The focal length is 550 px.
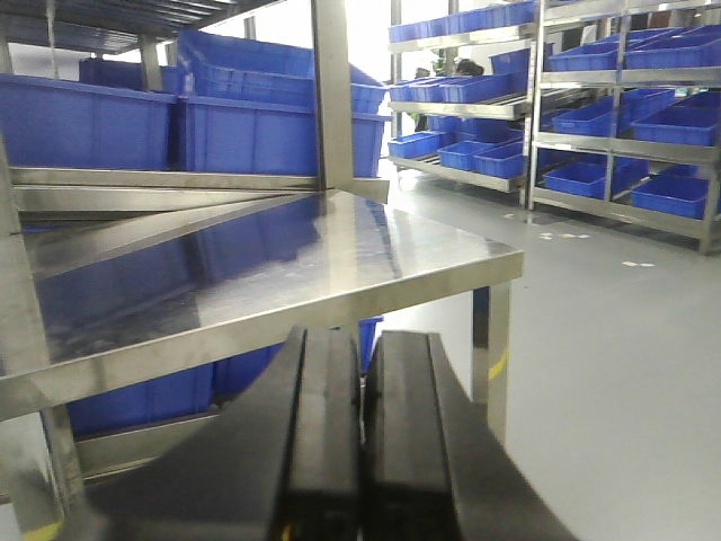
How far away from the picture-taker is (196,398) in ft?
3.908

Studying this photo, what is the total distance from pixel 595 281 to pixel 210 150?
6.773 ft

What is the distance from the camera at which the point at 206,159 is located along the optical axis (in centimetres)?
104.2

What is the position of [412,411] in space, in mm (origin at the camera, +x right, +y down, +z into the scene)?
(10, 26, 88)

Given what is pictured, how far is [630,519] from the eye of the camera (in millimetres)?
1241

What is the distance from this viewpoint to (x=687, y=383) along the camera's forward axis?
1.720 meters

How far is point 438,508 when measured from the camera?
0.228 ft

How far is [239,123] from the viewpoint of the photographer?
40.07 inches

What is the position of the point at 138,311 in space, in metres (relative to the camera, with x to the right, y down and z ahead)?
(-0.198, 0.062, 0.528)

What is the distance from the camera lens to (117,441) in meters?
1.117

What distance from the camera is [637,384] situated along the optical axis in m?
1.729

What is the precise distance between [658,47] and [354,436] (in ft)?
11.506

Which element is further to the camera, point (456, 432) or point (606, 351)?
point (606, 351)

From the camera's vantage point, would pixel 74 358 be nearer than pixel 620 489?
Yes

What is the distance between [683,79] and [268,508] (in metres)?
3.274

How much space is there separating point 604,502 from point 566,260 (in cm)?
167.7

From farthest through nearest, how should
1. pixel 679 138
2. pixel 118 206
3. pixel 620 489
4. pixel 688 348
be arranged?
1. pixel 679 138
2. pixel 688 348
3. pixel 620 489
4. pixel 118 206

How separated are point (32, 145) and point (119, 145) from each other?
0.461 feet

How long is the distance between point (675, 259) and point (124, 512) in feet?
10.301

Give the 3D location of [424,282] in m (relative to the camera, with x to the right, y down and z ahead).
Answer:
(0.083, 0.040, 0.611)

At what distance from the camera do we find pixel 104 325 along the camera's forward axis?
0.491 m

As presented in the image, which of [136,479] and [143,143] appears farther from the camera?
[143,143]

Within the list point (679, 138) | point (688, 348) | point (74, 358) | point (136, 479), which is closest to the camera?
point (136, 479)
